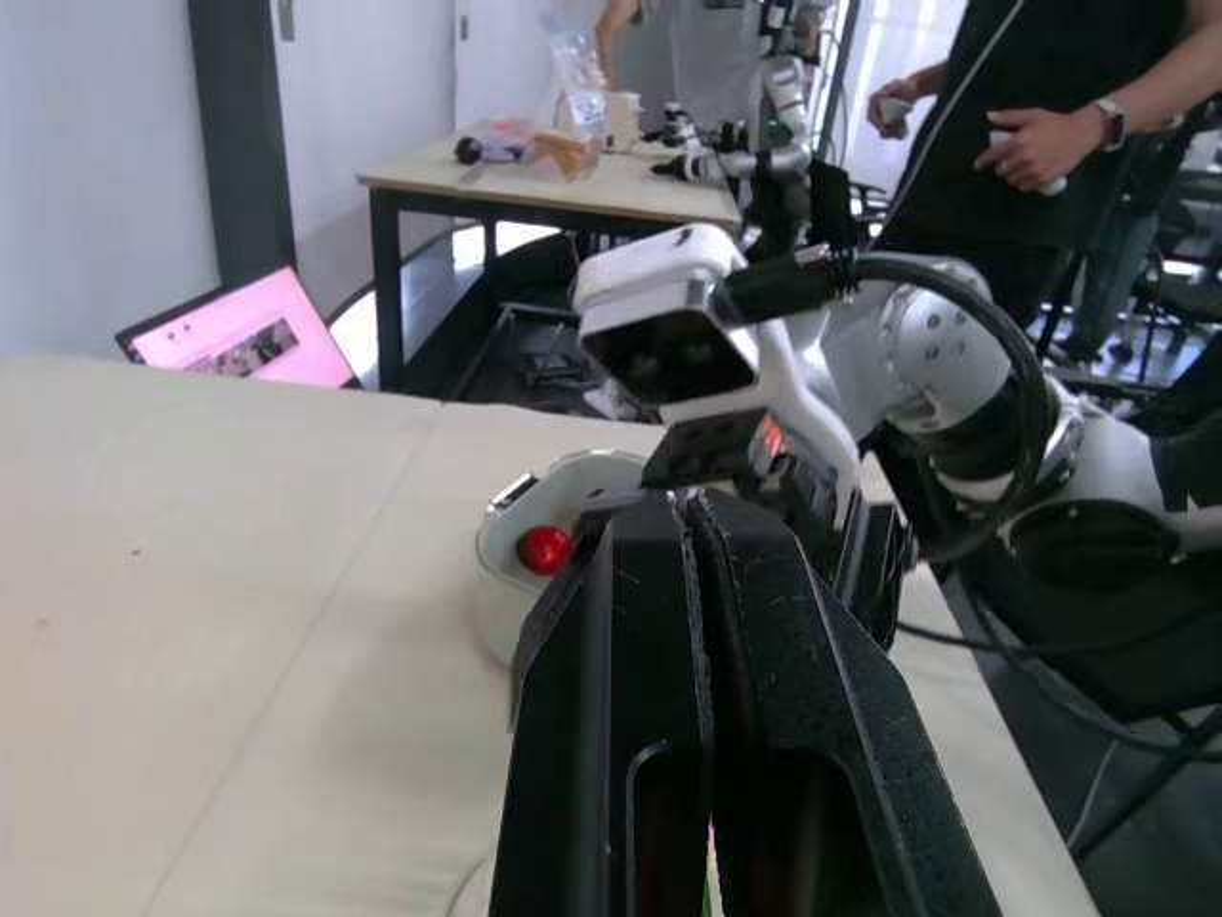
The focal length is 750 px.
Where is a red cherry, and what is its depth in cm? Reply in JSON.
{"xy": [545, 545], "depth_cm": 41.8}
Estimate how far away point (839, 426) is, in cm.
22.9
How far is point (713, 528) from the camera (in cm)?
8.2
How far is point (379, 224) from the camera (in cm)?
145.2
